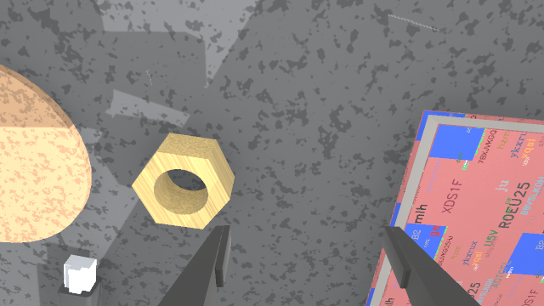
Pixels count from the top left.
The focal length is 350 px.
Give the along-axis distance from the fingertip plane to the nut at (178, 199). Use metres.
0.035 metres
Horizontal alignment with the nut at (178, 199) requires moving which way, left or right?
left
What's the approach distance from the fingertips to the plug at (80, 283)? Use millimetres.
33 millimetres
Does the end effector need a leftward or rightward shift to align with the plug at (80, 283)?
left
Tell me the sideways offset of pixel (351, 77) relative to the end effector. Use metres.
right by 0.018 metres
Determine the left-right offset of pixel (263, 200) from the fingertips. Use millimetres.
left by 15 millimetres
